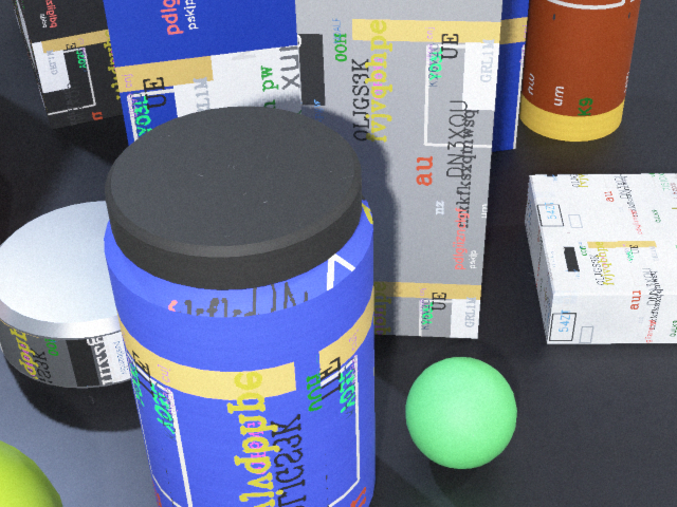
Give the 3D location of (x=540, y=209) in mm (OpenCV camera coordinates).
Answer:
(87, -19, 472)

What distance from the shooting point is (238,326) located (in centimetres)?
29.2

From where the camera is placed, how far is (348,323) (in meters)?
0.312

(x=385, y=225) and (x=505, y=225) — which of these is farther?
(x=505, y=225)

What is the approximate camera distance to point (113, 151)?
0.565 metres

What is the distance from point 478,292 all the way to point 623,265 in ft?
0.200

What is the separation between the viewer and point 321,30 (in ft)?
1.205

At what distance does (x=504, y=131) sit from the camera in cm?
54.8

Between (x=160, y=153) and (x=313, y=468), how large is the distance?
0.349ft

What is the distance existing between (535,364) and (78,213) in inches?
7.90

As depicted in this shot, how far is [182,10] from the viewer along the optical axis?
47.3 centimetres

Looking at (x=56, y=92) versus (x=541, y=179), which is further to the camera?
(x=56, y=92)

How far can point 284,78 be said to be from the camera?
50.4 centimetres

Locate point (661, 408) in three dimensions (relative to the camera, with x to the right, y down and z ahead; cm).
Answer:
(12.4, 5.9, 41.9)

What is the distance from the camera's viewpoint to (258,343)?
0.973 feet

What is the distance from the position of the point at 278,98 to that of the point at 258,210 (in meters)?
0.226

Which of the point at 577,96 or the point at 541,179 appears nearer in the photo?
the point at 541,179
